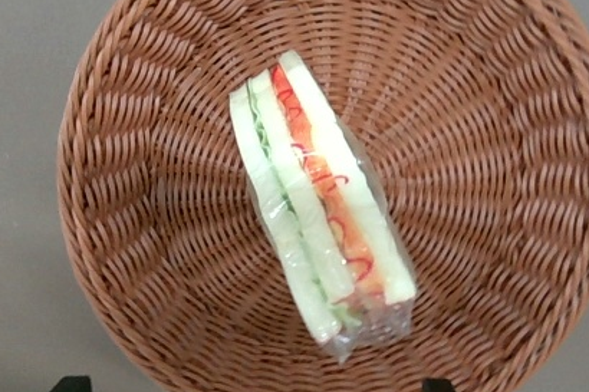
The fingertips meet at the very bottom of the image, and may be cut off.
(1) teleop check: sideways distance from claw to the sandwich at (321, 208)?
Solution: 2.1 cm right
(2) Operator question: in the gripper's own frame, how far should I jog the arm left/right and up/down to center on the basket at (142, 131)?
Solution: 7.9 cm left, 7.0 cm up
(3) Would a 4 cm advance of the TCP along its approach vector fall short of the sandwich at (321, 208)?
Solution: yes
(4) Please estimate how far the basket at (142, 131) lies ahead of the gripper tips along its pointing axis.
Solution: 17.1 cm
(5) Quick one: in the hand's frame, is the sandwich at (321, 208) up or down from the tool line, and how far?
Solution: 3.8 cm up
